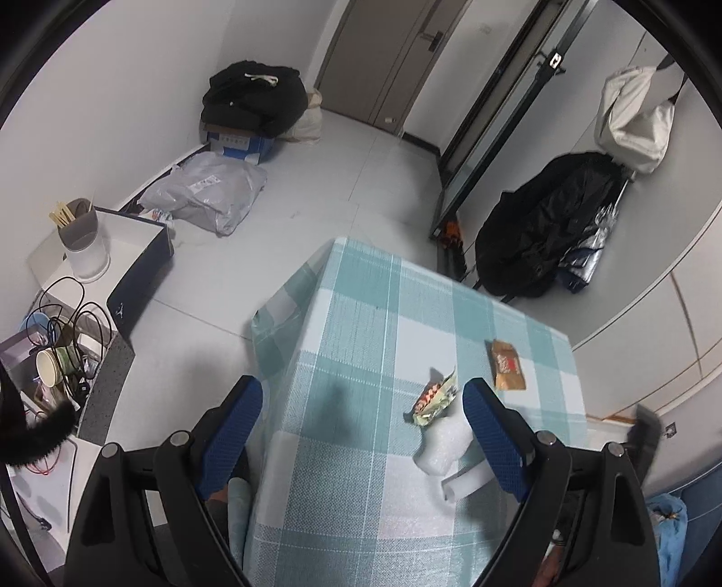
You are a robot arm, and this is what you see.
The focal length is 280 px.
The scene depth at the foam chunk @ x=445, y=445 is 19.6 centimetres.
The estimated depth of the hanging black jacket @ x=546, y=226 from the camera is 46.9 centimetres.
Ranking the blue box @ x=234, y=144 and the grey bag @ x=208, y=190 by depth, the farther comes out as the blue box.
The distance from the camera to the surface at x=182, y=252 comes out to 69.4 centimetres.
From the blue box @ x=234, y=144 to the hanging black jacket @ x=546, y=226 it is 118.9 centimetres.
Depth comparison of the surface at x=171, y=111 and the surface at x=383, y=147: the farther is the surface at x=383, y=147.
